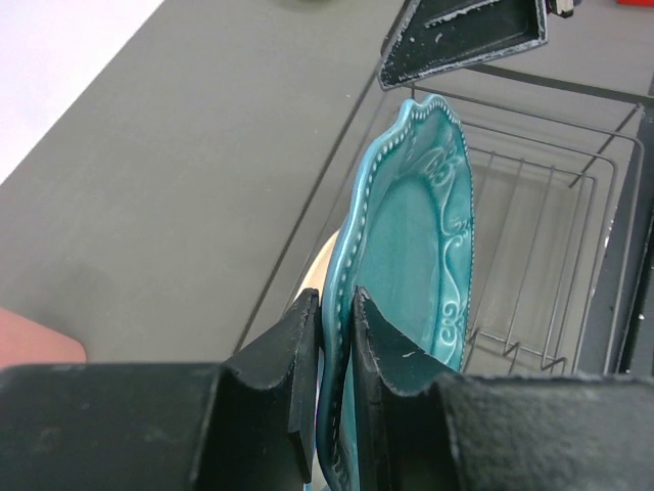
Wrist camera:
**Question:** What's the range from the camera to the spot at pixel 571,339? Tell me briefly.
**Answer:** Close to 36.0 centimetres.

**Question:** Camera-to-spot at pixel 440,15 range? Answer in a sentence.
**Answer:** The camera is 18.8 centimetres from the spot at pixel 440,15.

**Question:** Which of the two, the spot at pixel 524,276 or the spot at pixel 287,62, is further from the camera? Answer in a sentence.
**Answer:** The spot at pixel 287,62 is deeper.

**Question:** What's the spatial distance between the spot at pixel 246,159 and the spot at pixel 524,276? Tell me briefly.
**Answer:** About 33.9 centimetres apart.

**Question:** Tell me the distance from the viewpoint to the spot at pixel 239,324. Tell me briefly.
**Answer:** Close to 40.6 centimetres.

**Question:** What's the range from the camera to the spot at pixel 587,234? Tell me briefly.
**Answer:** Looks like 39.8 centimetres.

